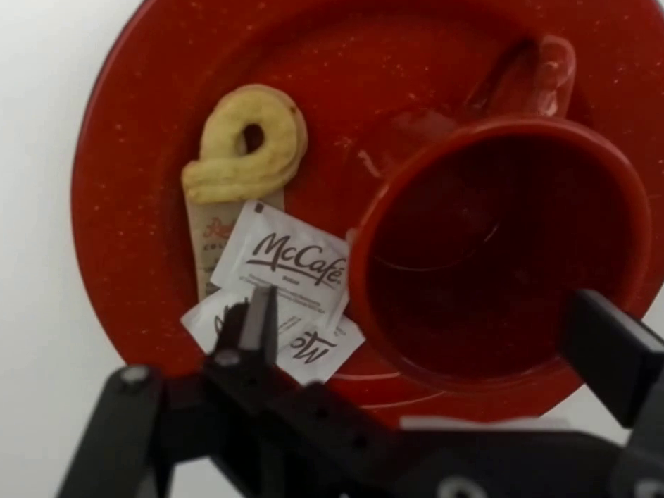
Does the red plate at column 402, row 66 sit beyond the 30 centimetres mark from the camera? No.
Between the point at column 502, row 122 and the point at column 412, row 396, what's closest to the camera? The point at column 502, row 122.
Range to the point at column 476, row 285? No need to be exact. Depth: 23 centimetres.
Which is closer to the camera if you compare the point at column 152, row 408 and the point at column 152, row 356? The point at column 152, row 408 is nearer the lens.
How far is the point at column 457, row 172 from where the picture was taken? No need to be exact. The depth is 23 centimetres.
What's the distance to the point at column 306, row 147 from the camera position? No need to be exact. I'd say 22 centimetres.
